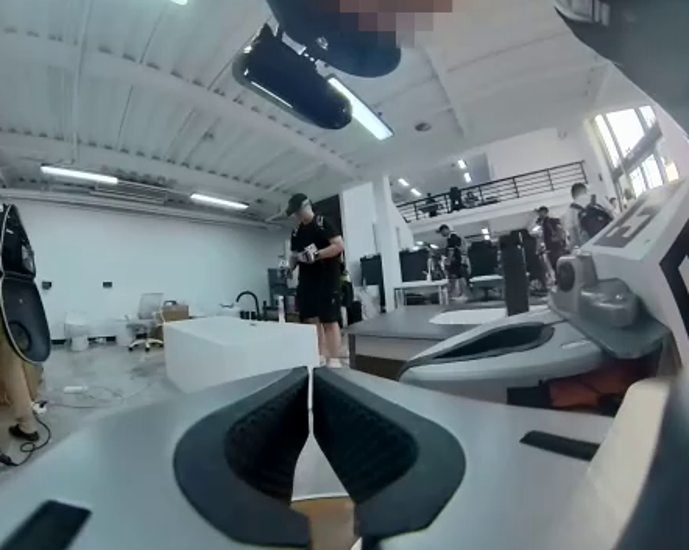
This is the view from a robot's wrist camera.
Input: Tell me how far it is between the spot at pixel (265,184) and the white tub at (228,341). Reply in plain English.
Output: Straight-line distance, the spot at pixel (265,184) to the white tub at (228,341): 4.06m.
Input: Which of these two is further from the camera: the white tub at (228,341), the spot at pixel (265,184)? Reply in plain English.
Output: Of the white tub at (228,341) and the spot at pixel (265,184), the more distant from the viewpoint is the spot at pixel (265,184).
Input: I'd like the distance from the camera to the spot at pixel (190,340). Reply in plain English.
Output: The depth of the spot at pixel (190,340) is 1.59m.
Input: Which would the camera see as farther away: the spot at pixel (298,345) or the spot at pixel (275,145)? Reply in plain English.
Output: Of the spot at pixel (298,345) and the spot at pixel (275,145), the camera is farther from the spot at pixel (275,145).
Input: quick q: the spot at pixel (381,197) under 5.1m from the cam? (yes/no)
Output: Yes
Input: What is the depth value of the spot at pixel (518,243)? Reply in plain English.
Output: From the viewpoint of this photo, the spot at pixel (518,243) is 0.44m away.
